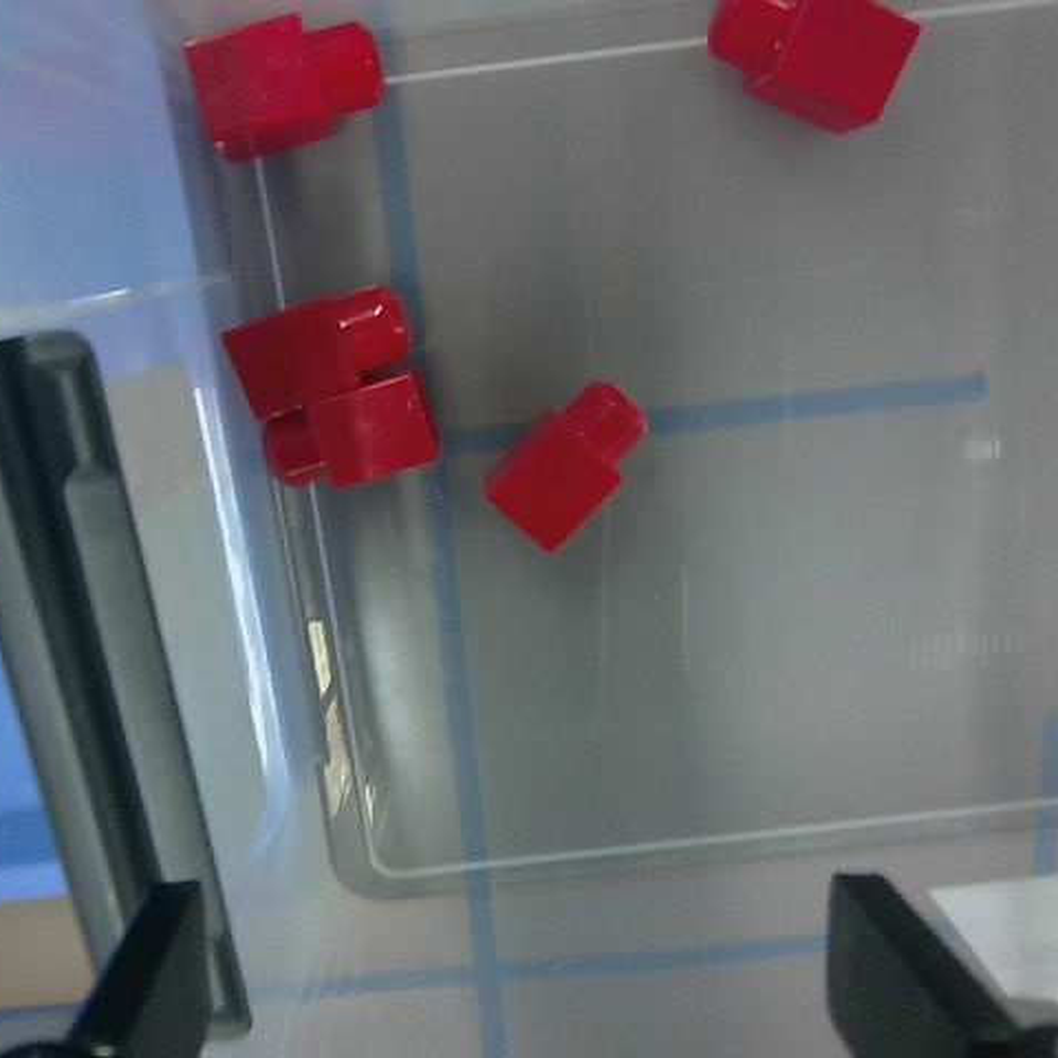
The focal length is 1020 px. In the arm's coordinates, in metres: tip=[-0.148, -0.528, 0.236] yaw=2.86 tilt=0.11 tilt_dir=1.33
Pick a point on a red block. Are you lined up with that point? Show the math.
Red block: at (549, 483)
Spot straight below the gripper: (464, 549)
Offset right in the picture: about 0.028 m
Offset up in the picture: about 0.032 m
Picture right, in the arm's axes = (cos(yaw), sin(yaw)) = (cos(2.86), sin(2.86)) = (-0.961, 0.278)
Picture up, in the arm's axes = (-sin(yaw), cos(yaw)) = (-0.278, -0.961)
Move = offset right * picture right + offset up * picture up = 0.028 * (-0.961, 0.278) + 0.032 * (-0.278, -0.961) = (-0.036, -0.023) m
Target = tip + move = (-0.148, -0.528) + (-0.036, -0.023) = (-0.184, -0.551) m
Distance to move = sqrt((-0.036)^2 + (-0.023)^2) = 0.043 m
Lined up (within 0.02 m)? 0.043 >= 0.02, so no
